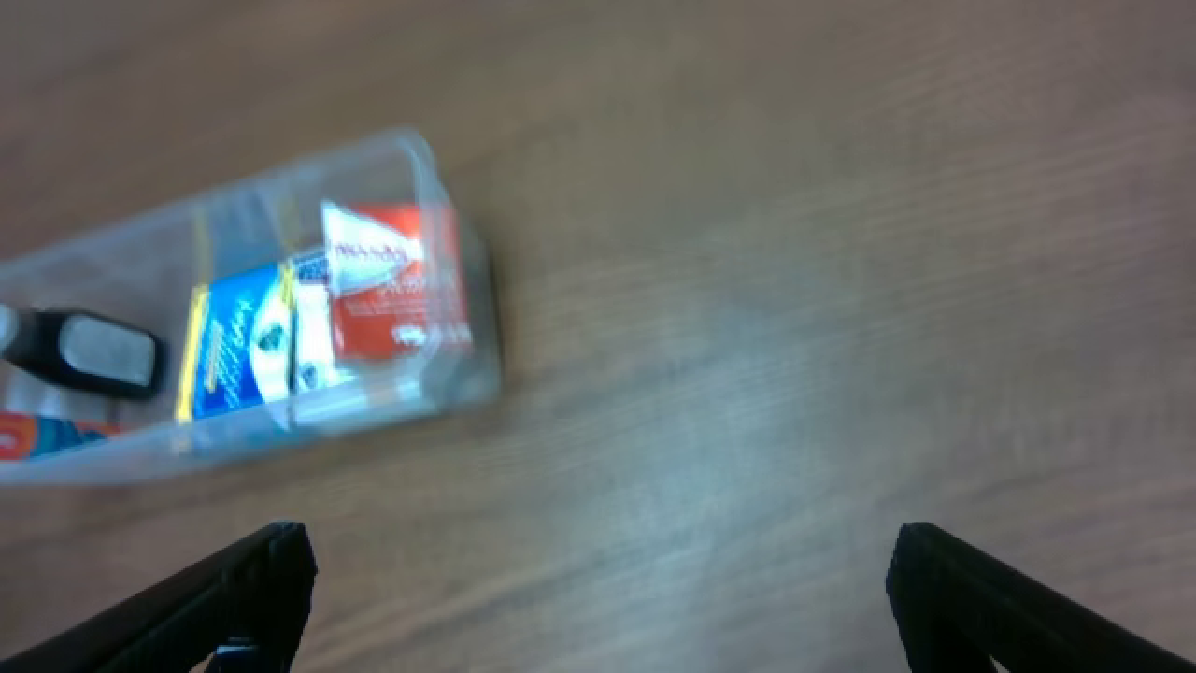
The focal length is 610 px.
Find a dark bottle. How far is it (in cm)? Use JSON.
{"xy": [88, 354], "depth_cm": 38.7}
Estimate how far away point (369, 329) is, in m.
0.314
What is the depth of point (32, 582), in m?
0.413
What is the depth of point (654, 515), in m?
0.319
